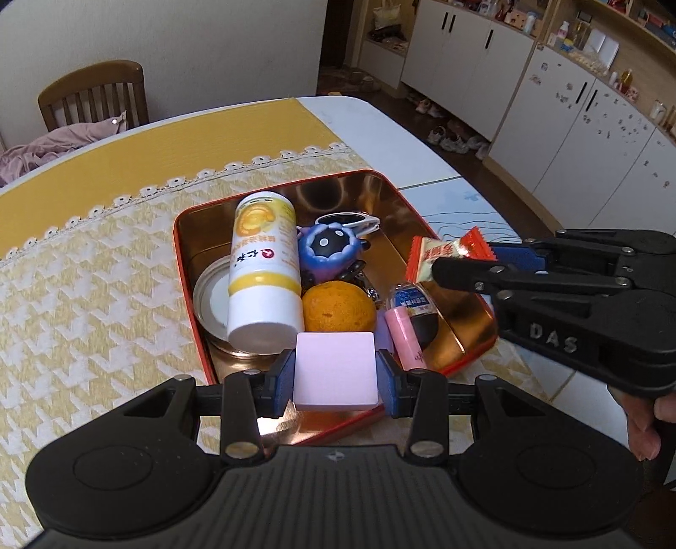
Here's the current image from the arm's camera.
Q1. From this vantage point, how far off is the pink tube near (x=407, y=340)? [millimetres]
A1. 216 millimetres

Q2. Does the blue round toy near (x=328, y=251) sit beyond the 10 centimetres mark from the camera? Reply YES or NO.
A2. YES

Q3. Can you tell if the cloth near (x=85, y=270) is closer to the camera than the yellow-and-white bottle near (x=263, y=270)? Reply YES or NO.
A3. NO

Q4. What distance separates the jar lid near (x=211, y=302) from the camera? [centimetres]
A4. 21.4 centimetres

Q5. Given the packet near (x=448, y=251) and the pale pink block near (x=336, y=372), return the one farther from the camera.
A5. the packet

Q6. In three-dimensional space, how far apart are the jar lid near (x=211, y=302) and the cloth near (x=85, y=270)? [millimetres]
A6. 163 millimetres

